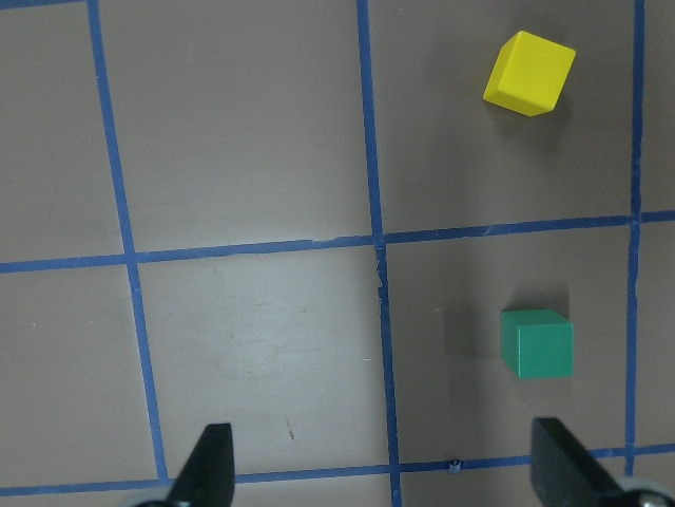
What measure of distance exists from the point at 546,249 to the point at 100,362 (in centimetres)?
45.3

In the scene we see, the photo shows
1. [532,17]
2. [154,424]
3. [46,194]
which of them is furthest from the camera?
[154,424]

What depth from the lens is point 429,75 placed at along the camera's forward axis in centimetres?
44.3

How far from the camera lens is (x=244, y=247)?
47.0 centimetres

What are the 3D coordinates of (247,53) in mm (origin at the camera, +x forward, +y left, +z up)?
(442, 84, 182)

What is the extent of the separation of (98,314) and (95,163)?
14.7 centimetres

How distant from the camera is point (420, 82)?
0.444 meters

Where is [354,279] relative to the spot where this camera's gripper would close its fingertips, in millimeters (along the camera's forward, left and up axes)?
(314, -2, 34)

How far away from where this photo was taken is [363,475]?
0.509 metres

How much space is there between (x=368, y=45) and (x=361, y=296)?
0.231m

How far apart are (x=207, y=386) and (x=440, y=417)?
0.782ft

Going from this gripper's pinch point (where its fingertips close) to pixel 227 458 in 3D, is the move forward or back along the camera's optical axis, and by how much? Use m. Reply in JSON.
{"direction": "back", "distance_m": 0.021}

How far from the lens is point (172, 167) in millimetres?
459

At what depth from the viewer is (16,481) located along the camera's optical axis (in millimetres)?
515

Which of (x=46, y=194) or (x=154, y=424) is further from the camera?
(x=154, y=424)

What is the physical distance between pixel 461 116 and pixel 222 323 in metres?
0.302

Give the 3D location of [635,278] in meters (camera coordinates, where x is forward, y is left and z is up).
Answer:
(0.470, -0.284, -0.022)

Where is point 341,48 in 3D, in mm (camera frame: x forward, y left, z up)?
(440, -1, 186)

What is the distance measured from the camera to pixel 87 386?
1.628 feet

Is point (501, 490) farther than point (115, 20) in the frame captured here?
Yes

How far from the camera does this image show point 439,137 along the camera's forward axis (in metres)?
0.452

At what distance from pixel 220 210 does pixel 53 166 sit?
6.39 inches

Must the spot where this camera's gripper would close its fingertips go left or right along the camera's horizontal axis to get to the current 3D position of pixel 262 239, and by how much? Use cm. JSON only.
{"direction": "left", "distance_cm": 8.8}

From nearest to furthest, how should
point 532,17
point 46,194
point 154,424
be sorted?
point 532,17, point 46,194, point 154,424

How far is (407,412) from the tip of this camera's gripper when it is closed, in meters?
0.356

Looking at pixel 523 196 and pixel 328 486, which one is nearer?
pixel 523 196

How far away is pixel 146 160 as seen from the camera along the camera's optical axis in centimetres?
45.8
